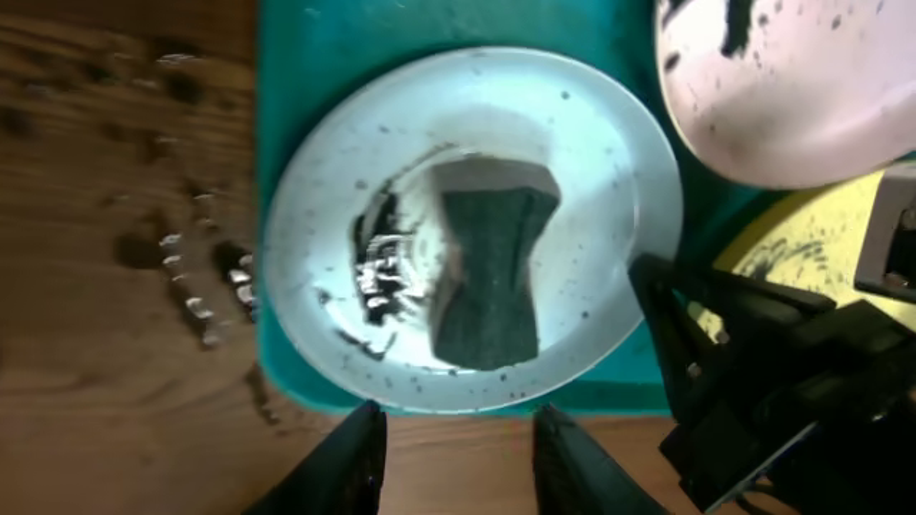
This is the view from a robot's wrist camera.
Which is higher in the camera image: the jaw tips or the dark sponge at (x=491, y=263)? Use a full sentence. The dark sponge at (x=491, y=263) is higher in the camera image.
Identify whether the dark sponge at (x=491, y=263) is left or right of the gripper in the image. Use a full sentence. To center on the dark sponge at (x=491, y=263), the arm must translate right.
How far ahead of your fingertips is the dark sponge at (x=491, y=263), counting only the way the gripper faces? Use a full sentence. Only counting the approach direction, the dark sponge at (x=491, y=263) is forward of the fingertip plane by 10.0 cm.
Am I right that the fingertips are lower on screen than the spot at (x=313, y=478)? No.
